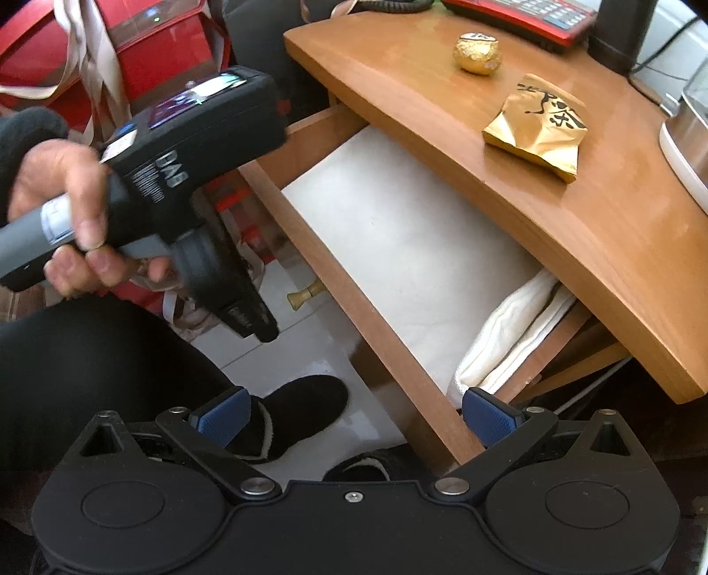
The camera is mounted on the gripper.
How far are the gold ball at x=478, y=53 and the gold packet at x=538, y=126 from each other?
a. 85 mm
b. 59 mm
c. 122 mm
a.
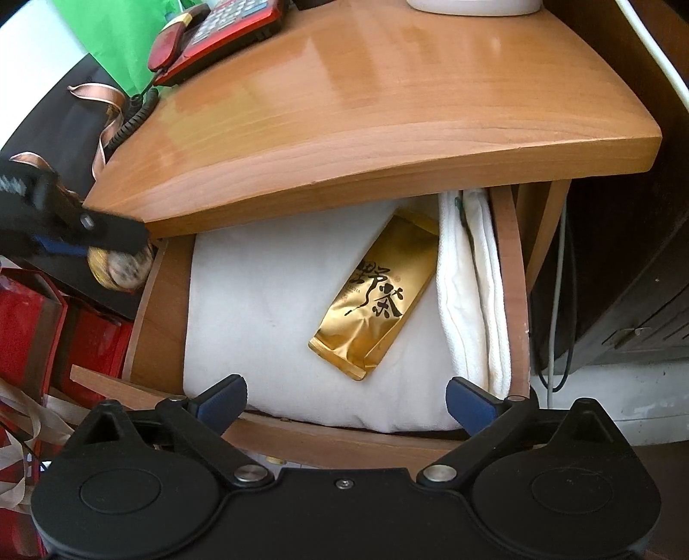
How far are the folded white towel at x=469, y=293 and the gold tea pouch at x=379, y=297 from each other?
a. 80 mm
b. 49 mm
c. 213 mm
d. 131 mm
a.
